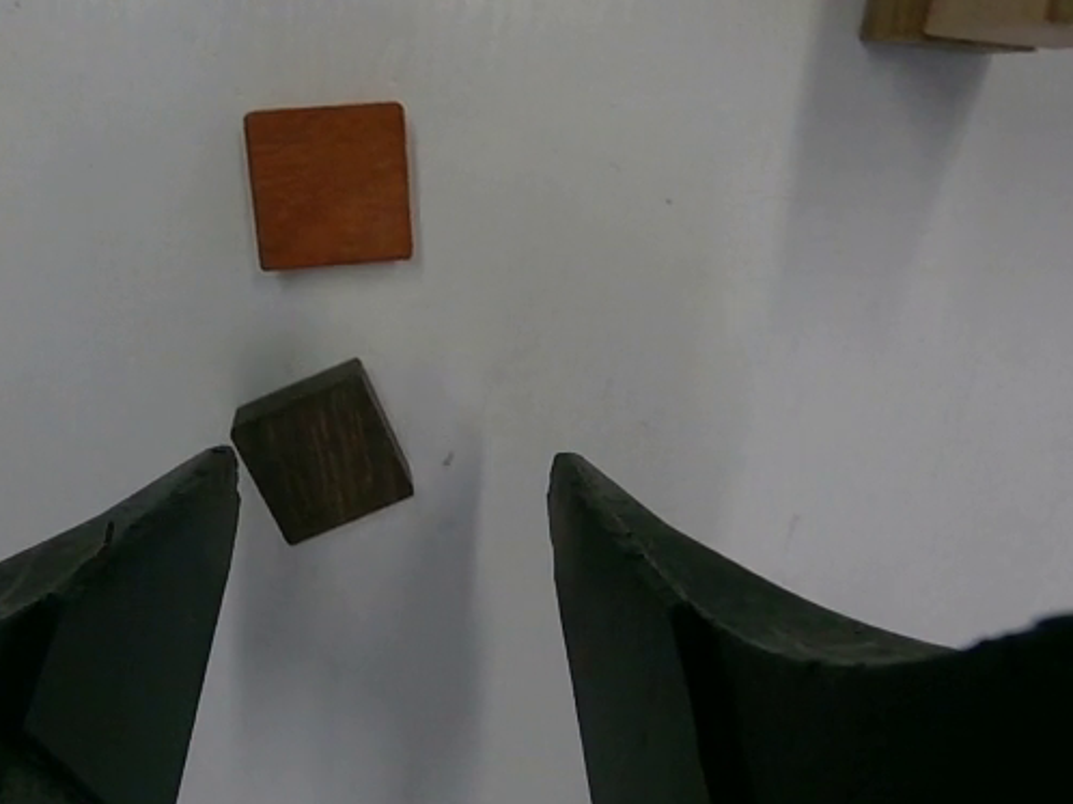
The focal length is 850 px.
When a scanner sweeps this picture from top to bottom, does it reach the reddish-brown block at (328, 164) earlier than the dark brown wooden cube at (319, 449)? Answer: Yes
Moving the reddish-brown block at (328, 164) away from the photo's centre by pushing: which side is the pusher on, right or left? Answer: Right
